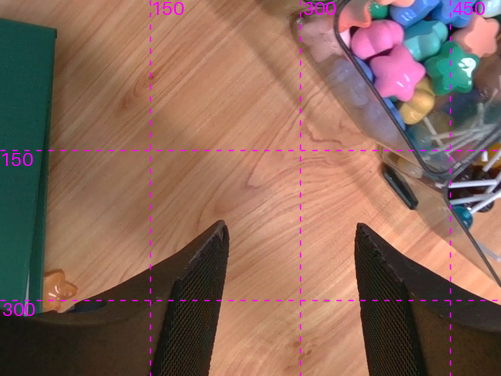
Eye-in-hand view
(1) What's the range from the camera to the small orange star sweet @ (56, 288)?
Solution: 8.1 inches
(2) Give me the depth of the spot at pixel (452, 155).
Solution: 6.2 inches
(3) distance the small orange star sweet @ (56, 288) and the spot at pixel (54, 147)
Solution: 2.8 inches
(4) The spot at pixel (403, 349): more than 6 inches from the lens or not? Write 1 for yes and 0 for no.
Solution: 0
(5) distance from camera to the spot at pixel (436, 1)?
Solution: 6.5 inches
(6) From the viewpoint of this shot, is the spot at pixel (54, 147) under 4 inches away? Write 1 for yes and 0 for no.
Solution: 0
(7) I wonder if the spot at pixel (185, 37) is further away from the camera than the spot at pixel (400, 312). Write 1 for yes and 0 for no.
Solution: 1
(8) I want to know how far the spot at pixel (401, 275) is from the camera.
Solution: 3.5 inches
